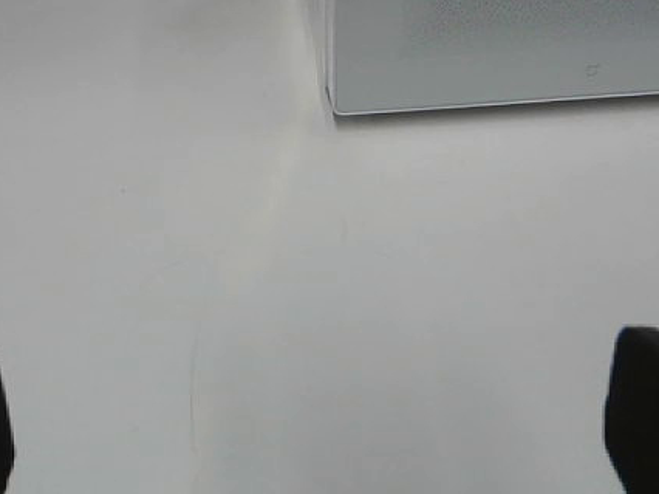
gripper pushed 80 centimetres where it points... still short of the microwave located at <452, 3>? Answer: no
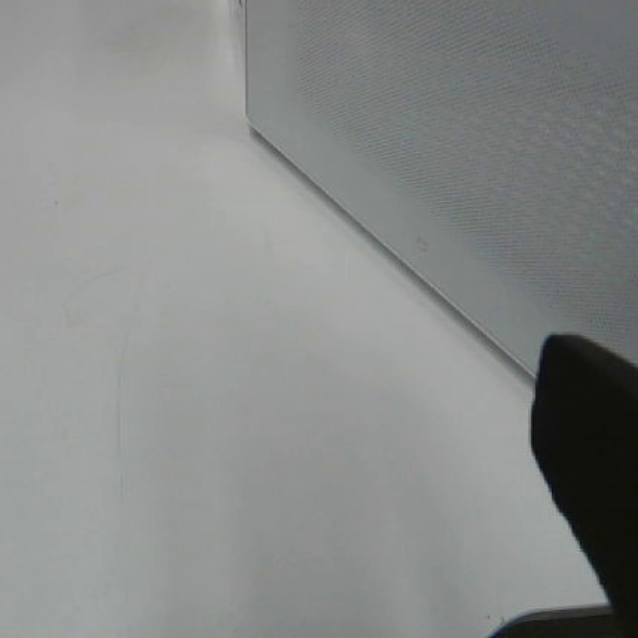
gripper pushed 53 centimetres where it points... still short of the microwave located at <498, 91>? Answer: no
